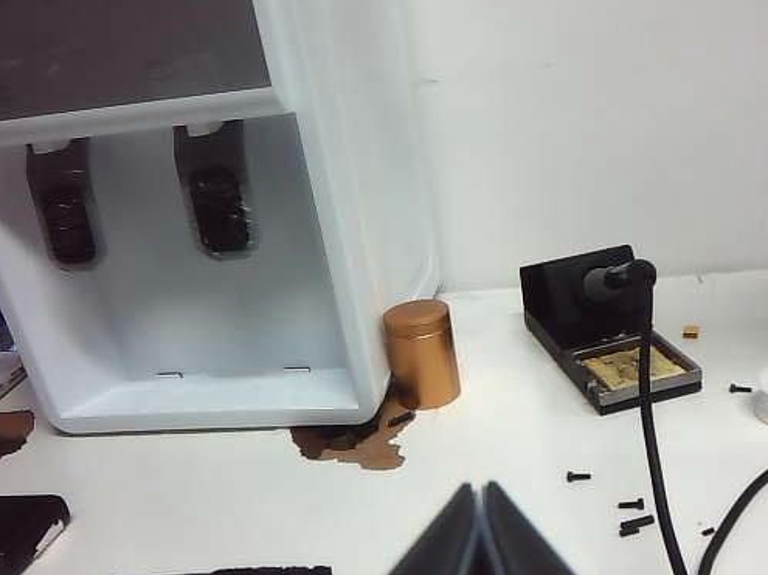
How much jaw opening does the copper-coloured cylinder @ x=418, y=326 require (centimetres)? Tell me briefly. The copper-coloured cylinder @ x=418, y=326 is approximately 4.3 cm in width.
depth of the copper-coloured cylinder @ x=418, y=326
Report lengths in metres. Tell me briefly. From where the picture was taken, the copper-coloured cylinder @ x=418, y=326 is about 0.462 m away.
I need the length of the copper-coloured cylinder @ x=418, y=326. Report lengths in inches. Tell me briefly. At full length, the copper-coloured cylinder @ x=418, y=326 measures close to 2.9 in.
